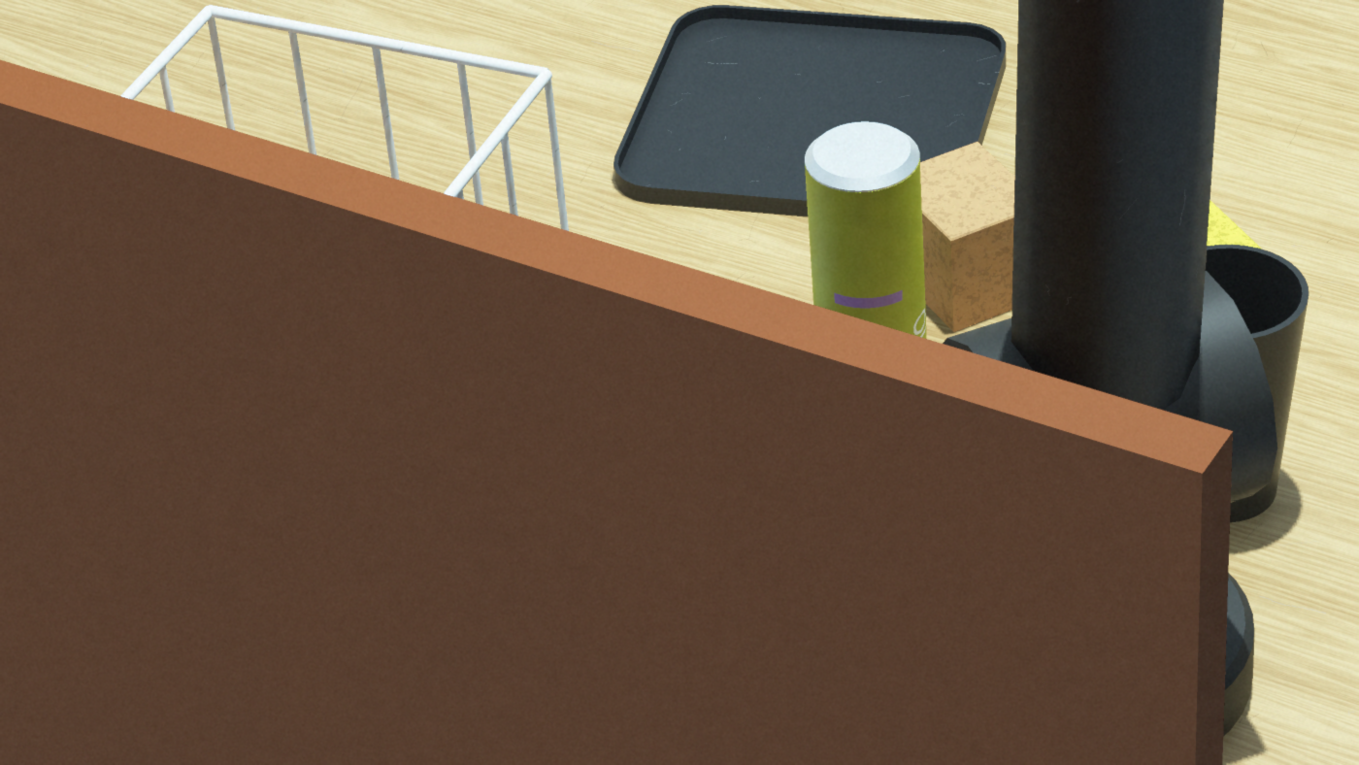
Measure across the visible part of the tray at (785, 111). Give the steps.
Real size: about 19.0 cm
Endpoints: (639, 101), (988, 126)
Apparent size = sqrt((988 - 639)^2 + (126 - 101)^2) = 350 px
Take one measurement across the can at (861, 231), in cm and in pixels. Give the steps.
Real size: about 5.2 cm
Endpoints: (809, 233), (922, 229)
Apparent size = sqrt((922 - 809)^2 + (233 - 229)^2) = 113 px
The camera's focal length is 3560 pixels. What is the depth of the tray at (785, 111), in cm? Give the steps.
Depth = focal length * real size / apparent size = 3560 * 19.0 / 350 = 193.3 cm
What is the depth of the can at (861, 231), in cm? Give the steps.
Depth = focal length * real size / apparent size = 3560 * 5.2 / 113 = 163.8 cm
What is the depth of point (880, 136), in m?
1.643
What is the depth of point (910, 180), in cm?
162.7
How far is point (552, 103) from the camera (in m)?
1.684
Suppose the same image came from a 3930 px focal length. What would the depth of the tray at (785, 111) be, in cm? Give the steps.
Depth = focal length * real size / apparent size = 3930 * 19.0 / 350 = 213.3 cm
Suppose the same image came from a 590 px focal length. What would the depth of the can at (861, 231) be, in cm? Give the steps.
Depth = focal length * real size / apparent size = 590 * 5.2 / 113 = 27.2 cm
